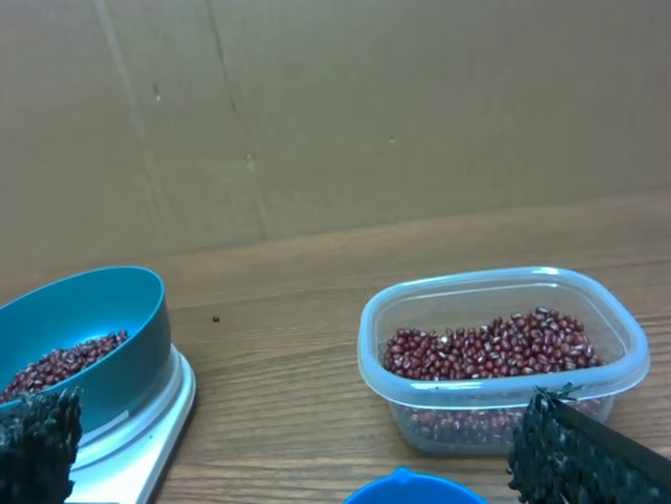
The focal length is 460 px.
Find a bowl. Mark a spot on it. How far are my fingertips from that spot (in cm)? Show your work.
Where the fingertips would meet: pixel (302, 416), depth ~ 9.5 cm
Bowl: pixel (457, 415), depth ~ 25.0 cm
Forward = object depth - fingertip depth = 25.0 - 9.5 = 15.5 cm
Right of the fingertips ~ 8.5 cm
Down from the fingertips ~ 5.6 cm
Total distance = sqrt(forward**2 + right**2 + down**2) = sqrt(15.5**2 + 8.5**2 + 5.6**2) = 18.5 cm
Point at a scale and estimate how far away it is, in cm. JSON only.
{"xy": [126, 450], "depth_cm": 31.0}
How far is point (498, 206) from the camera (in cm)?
58.9
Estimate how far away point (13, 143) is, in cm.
63.4
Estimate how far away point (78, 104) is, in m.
0.599
